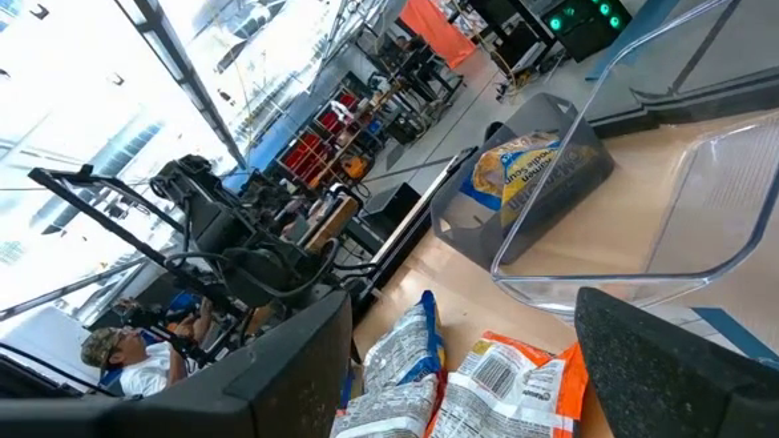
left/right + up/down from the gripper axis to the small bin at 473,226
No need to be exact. 2 in to the right, then 5 in down
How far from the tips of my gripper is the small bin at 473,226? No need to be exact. approx 17 in
